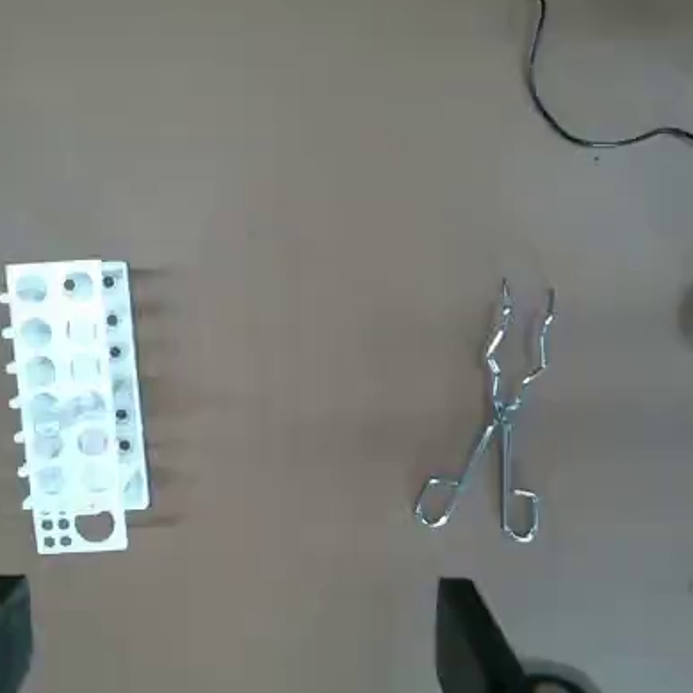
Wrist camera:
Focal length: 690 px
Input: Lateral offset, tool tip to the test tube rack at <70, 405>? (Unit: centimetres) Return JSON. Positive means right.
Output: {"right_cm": -15.1}
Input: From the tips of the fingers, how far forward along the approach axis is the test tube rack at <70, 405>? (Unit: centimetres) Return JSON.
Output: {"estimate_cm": 35.7}
